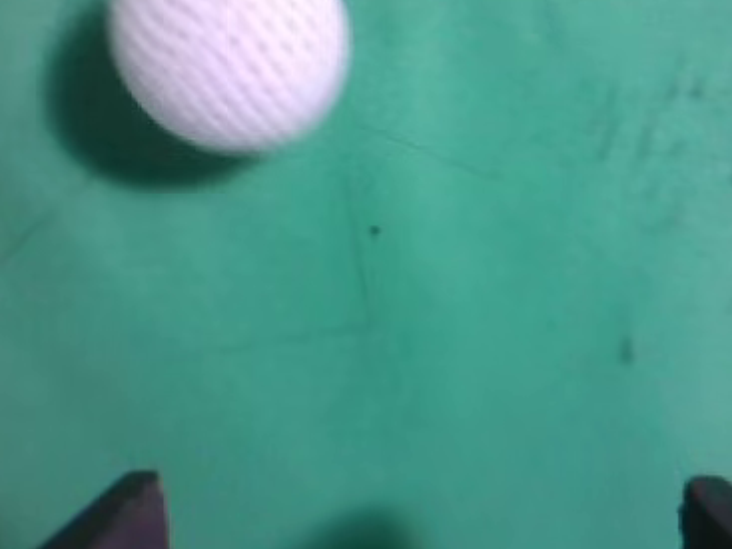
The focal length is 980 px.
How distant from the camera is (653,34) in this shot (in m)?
0.18

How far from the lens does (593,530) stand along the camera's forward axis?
183 millimetres

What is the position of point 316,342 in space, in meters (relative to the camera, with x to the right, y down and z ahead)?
(-0.010, 0.013, 0.193)

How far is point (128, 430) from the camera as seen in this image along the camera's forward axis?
7.83 inches

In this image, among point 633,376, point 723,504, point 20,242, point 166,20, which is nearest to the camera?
point 723,504

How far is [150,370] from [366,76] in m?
0.07

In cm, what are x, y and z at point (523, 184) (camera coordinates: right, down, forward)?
(3.1, -1.7, 18.8)

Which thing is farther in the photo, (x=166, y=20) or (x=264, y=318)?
(x=264, y=318)

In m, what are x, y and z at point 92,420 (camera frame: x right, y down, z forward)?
(-0.054, 0.029, 0.200)

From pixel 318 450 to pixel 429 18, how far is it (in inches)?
3.44

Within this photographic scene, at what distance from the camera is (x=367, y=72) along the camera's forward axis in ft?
0.64

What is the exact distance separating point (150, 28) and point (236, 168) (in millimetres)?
44

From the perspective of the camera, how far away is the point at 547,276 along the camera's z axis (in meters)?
0.19

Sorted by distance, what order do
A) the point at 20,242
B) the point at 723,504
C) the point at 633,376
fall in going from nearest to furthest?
1. the point at 723,504
2. the point at 633,376
3. the point at 20,242

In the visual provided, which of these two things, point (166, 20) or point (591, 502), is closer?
point (166, 20)

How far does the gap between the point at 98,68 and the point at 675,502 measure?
14.2 cm

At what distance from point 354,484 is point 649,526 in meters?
0.06

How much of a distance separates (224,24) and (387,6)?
49 mm

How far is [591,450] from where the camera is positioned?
18.4 centimetres

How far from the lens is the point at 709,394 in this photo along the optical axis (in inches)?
7.11

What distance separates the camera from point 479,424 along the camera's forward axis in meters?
0.19

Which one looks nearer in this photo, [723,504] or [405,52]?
[723,504]

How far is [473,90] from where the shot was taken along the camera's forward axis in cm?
19.0
